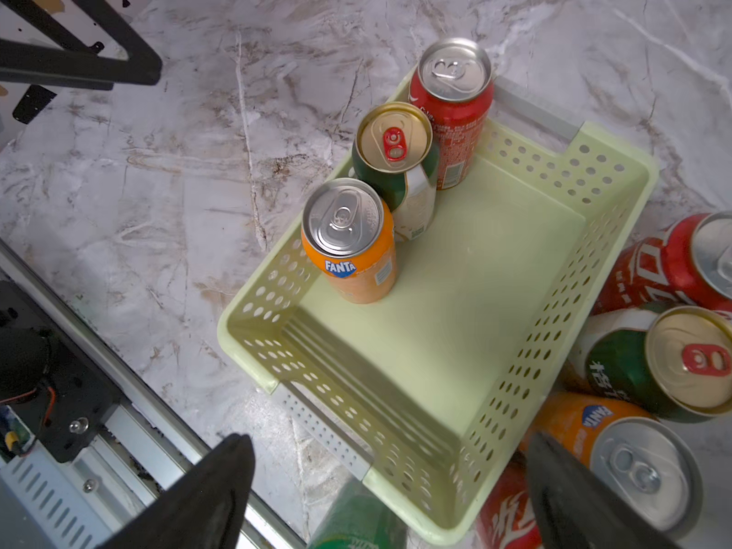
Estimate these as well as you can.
Estimate the gripper-frame move that brings the fingertips to the orange can at [346, 216]. (Unit: cm)
Left by 3.0 centimeters / up by 2.8 centimeters / forward by 13.5 centimeters.
What's the straight-line gap from fingertip to the dark green can at [672, 361] (cm)?
17.2 centimeters.
Figure out whether the basket at [416, 378] lies left or right of the hand.
Right.
what's the forward distance to the basket at [416, 378] from the fingertips along the approach axis
(Unit: cm)
15.1 centimeters.
